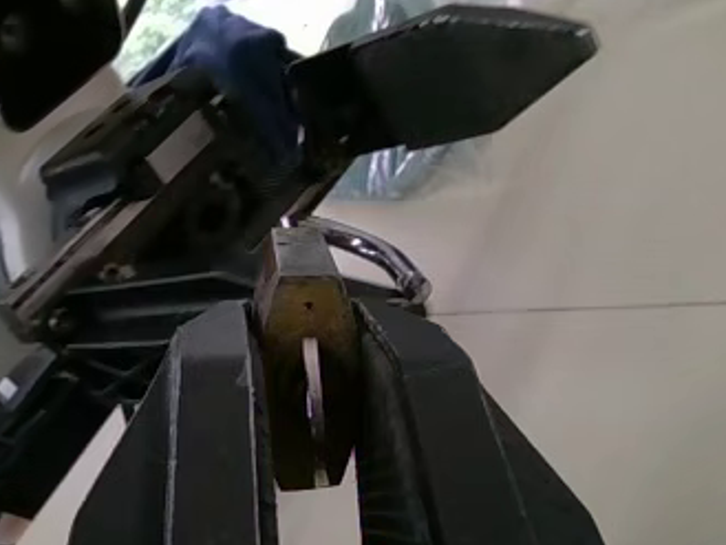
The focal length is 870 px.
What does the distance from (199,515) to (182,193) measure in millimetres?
136

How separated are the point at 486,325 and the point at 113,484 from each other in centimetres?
33.7

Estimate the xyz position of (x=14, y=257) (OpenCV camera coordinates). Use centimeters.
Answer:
(-8.6, -0.4, 20.8)

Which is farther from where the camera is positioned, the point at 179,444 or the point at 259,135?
the point at 259,135

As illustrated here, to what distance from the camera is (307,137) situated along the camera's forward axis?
0.671ft

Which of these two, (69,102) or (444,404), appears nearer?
(444,404)

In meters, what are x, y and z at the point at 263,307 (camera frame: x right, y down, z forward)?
(-0.011, 0.004, 0.093)

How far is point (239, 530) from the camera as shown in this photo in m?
0.062

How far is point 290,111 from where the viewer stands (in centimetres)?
20.3

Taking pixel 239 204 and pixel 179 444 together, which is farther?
pixel 239 204

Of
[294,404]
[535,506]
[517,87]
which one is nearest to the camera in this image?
[535,506]

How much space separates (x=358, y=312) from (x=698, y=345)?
24.7 centimetres

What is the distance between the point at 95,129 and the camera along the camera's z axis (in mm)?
198

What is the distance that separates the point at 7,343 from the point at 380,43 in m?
0.126

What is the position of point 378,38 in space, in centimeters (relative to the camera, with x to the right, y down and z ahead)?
(0.3, -4.9, 18.5)

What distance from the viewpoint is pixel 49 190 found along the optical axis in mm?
197

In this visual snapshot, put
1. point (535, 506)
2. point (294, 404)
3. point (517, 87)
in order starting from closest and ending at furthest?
point (535, 506), point (294, 404), point (517, 87)

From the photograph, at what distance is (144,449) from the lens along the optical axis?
70mm

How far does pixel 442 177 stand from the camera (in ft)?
1.689

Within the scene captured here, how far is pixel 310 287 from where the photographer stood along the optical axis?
3.61 inches

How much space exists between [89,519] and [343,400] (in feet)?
0.110

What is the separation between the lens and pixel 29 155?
0.198 m

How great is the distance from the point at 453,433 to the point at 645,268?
0.302 m
